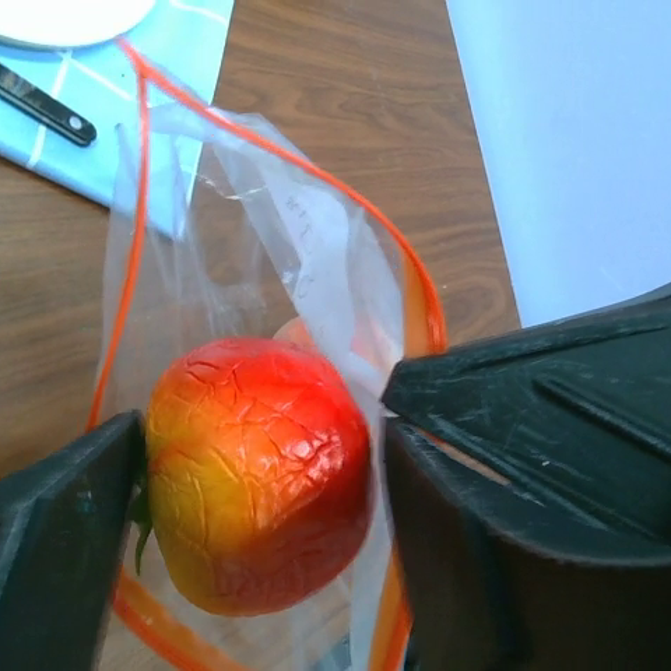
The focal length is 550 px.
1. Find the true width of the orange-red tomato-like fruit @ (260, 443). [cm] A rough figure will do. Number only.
5
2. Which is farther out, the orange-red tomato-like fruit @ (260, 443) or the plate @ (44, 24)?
plate
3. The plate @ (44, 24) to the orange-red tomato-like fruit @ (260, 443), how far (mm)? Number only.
259
